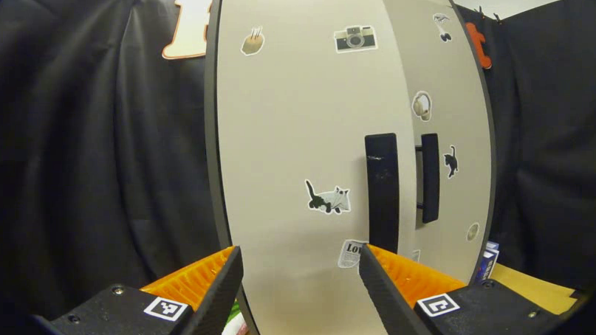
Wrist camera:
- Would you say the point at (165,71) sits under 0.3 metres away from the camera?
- Nope
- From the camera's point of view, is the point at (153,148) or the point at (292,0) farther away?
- The point at (153,148)
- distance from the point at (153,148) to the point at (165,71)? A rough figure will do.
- 0.27 metres
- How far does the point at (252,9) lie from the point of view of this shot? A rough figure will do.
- 0.27 metres
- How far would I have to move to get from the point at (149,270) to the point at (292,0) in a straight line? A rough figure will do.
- 0.86 metres
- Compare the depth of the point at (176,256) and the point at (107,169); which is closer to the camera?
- The point at (107,169)
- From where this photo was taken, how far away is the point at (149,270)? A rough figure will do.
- 0.57 metres
